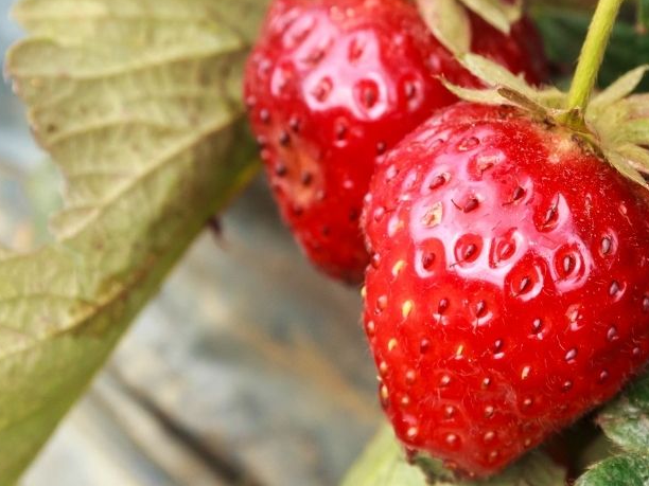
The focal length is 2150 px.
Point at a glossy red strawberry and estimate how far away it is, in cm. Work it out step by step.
Position in the image: (512, 281)
Opposite edges: (449, 464), (567, 131)
Apparent size = sqrt((567 - 449)^2 + (464 - 131)^2) = 353 px
Physical size: about 3.4 cm
Distance from the camera = focal length * physical size / apparent size = 2150 * 3.4 / 353 = 20.7 cm
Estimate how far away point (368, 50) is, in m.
0.224
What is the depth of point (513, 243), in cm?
20.1
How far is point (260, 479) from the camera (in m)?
0.332
